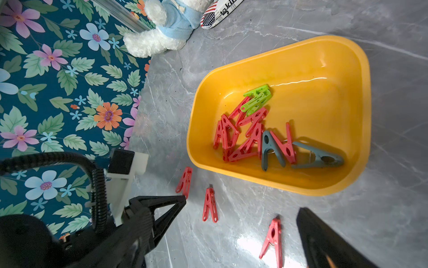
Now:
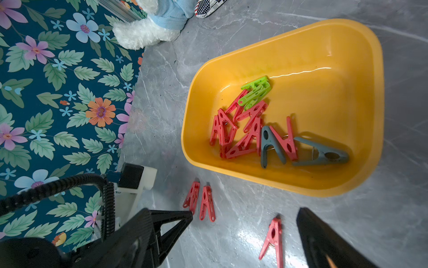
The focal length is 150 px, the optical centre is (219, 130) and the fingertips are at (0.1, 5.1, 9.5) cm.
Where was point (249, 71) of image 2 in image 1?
[251, 79]
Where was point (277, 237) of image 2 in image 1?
[276, 237]
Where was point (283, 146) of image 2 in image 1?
[282, 150]
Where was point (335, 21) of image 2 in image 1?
[328, 37]
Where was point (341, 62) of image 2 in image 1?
[335, 73]
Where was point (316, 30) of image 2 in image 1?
[311, 44]
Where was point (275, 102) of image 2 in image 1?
[275, 109]
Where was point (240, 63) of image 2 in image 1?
[242, 73]
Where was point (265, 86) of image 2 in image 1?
[266, 94]
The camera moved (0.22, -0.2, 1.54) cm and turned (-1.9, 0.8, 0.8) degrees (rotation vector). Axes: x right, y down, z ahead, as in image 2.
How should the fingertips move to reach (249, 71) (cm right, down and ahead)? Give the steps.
Same point in image 1: (251, 79)
Lens distortion: small
Corrected for the turn = (251, 79) rotated by (1.9, -0.8, -0.8) degrees = (248, 73)
Shift in y = 73 - 71 = 2 px, too small to triangulate
Depth by eye ~ 25.1 cm
Right of the camera ~ 5.0 cm
Down from the camera ~ -9.2 cm
From the fingertips = (right, down, depth) - fingertips = (5.0, -9.2, 25.1) - (0.1, 5.1, 9.5) = (4.9, -14.3, 15.6) cm
Between the fingers? no
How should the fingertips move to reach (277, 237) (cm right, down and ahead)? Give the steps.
Same point in image 1: (276, 237)
Lens distortion: small
Corrected for the turn = (276, 237) rotated by (1.9, -0.8, -0.8) degrees = (274, 228)
Shift in y = 228 - 237 = -9 px, too small to triangulate
Depth by eye ~ 19.0 cm
Right of the camera ~ 7.3 cm
Down from the camera ~ 12.7 cm
From the fingertips = (right, down, depth) - fingertips = (7.3, 12.7, 19.0) - (0.1, 5.1, 9.5) = (7.2, 7.6, 9.5) cm
Between the fingers? no
